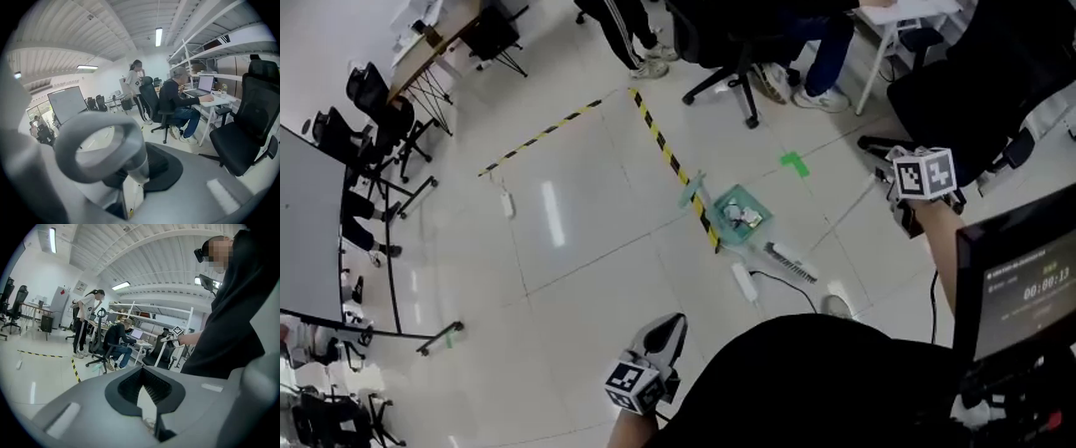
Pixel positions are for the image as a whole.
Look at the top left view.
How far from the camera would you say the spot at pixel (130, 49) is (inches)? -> Roughly 104.4 in.
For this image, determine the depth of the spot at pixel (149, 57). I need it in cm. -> Close to 279.2 cm.
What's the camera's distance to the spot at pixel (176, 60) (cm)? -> It's roughly 241.7 cm from the lens.
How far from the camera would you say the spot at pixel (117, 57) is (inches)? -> Roughly 118.1 in from the viewpoint.
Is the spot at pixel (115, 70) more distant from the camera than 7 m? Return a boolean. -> false
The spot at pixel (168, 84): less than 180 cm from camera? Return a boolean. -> true
